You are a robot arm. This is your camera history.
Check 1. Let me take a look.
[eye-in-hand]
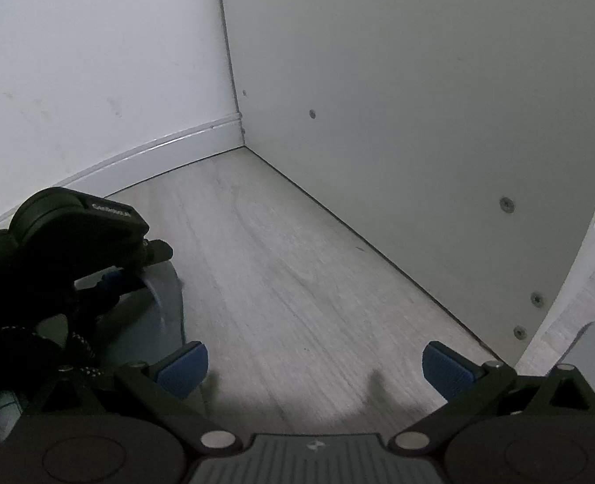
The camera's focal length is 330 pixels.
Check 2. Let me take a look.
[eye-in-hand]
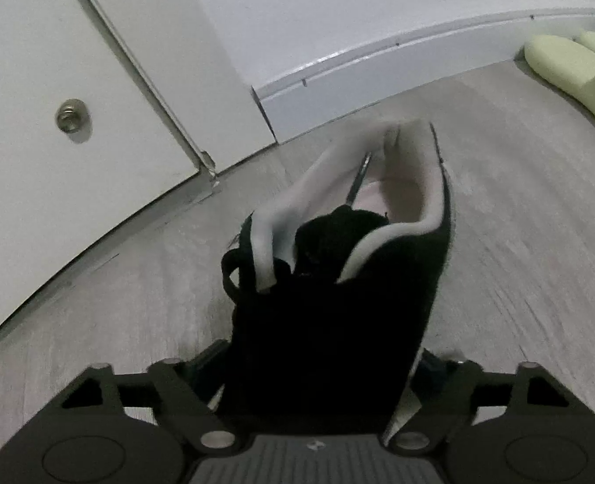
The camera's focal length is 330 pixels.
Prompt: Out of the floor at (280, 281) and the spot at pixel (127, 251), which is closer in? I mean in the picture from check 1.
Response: The spot at pixel (127, 251) is nearer the lens.

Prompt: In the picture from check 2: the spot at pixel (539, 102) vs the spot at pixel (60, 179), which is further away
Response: It would be the spot at pixel (539, 102).

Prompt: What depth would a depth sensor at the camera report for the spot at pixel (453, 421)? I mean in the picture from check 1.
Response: Looks like 5.6 cm.

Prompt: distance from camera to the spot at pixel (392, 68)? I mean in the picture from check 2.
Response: It's roughly 22.0 cm from the lens.

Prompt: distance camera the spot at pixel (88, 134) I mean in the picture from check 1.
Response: Estimated at 45.4 cm.

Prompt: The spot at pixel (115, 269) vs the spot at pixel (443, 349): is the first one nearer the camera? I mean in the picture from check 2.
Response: No

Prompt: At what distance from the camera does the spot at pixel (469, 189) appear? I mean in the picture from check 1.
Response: 17.5 cm, roughly.

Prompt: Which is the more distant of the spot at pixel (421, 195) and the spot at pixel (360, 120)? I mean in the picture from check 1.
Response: The spot at pixel (360, 120) is further away.

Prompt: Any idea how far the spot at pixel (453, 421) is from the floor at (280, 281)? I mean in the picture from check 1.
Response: roughly 23.4 cm

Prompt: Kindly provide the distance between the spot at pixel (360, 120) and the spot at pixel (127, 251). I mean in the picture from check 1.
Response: Around 20.2 cm, point to point.

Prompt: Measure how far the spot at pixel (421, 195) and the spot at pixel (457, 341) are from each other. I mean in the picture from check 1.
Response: Straight line: 10.6 cm.

